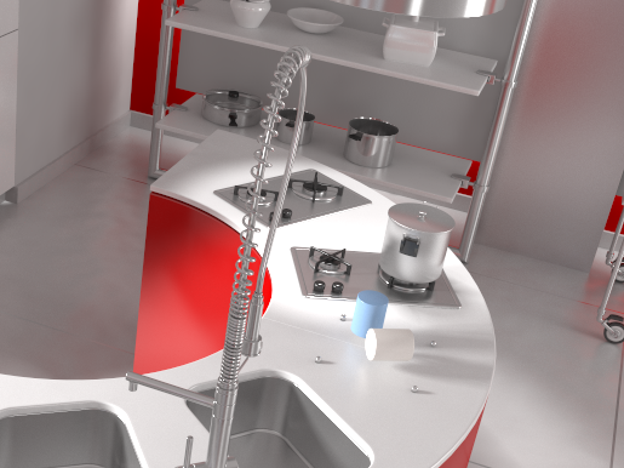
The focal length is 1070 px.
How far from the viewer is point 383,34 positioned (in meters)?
5.36

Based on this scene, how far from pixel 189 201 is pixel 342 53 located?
1748 mm

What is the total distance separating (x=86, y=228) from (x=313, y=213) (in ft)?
6.28

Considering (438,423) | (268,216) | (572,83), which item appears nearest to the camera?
(438,423)

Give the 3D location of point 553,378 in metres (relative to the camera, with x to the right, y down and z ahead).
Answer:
(0.98, 0.60, 4.49)

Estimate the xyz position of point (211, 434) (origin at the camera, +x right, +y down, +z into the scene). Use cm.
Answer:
(-19, 38, 203)

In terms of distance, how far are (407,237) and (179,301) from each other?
0.94m

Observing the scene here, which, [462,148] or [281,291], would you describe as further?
[462,148]

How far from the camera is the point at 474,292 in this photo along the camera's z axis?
10.3 feet

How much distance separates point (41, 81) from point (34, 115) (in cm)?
17

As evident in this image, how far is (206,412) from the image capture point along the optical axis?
2.56 meters

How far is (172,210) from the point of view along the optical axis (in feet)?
11.4

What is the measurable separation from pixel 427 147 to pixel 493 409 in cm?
171

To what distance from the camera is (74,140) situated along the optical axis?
18.5 feet

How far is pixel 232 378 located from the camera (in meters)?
1.98

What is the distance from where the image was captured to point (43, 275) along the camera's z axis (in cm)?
457

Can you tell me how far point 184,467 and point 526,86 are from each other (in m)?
3.57

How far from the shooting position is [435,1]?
8.97ft

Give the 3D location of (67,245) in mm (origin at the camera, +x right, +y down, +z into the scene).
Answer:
(-1120, 51, 4849)

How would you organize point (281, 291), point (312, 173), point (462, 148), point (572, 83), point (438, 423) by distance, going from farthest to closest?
point (462, 148) > point (572, 83) > point (312, 173) > point (281, 291) > point (438, 423)

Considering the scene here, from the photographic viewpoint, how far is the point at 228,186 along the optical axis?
3547mm

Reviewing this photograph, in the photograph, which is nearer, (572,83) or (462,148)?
(572,83)

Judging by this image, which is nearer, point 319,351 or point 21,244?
point 319,351
